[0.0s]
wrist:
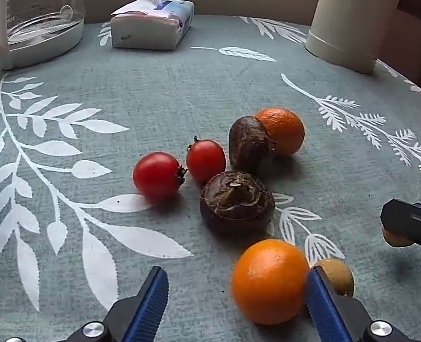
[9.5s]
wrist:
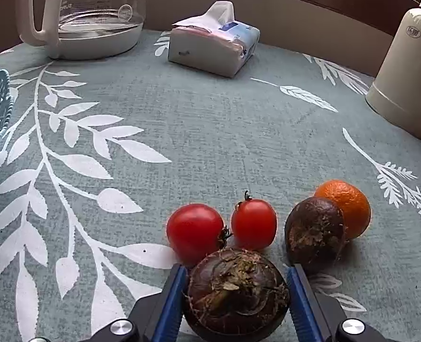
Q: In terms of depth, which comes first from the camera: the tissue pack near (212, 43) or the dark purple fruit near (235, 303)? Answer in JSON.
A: {"value": "dark purple fruit"}
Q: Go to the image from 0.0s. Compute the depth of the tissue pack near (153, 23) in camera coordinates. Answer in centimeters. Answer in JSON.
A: {"value_cm": 34.2}
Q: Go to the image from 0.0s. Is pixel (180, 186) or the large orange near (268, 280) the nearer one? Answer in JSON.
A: {"value": "large orange near (268, 280)"}
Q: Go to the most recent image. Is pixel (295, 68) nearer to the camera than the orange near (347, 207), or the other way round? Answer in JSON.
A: {"value": "orange near (347, 207)"}
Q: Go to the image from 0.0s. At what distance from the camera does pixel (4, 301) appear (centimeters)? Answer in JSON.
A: {"value_cm": 11.6}
